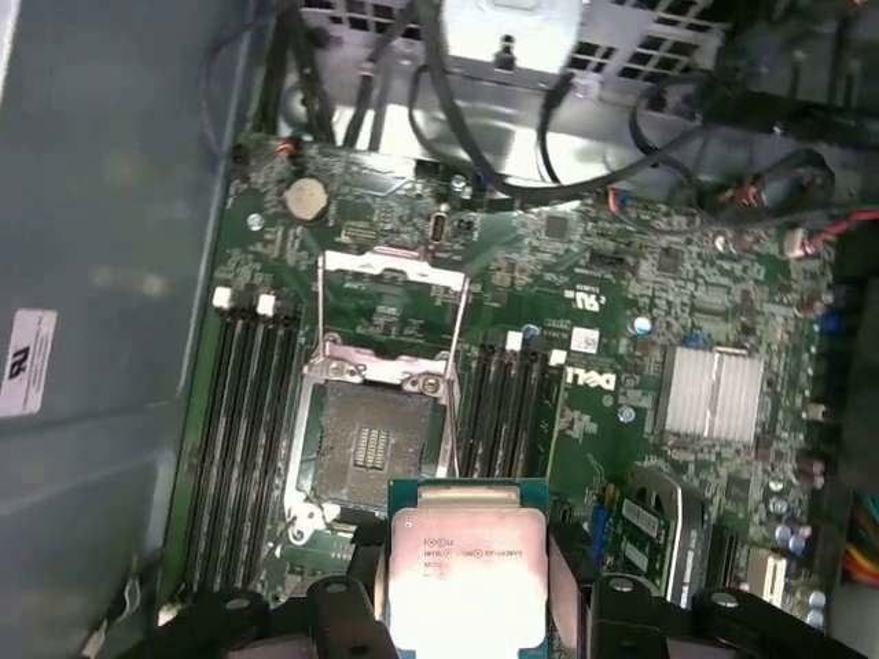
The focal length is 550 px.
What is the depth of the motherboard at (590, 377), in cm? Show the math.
True size ~ 30.7 cm
Edge pixels: (197, 366), (811, 384)
Size in pixels = sqrt((811 - 197)**2 + (384 - 366)**2) = 614 px
Distance = focal length * true size / size in pixels = 550 * 30.7 / 614 = 27.5 cm
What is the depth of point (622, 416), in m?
0.268
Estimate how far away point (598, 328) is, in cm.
27.1
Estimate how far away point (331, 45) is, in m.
0.289
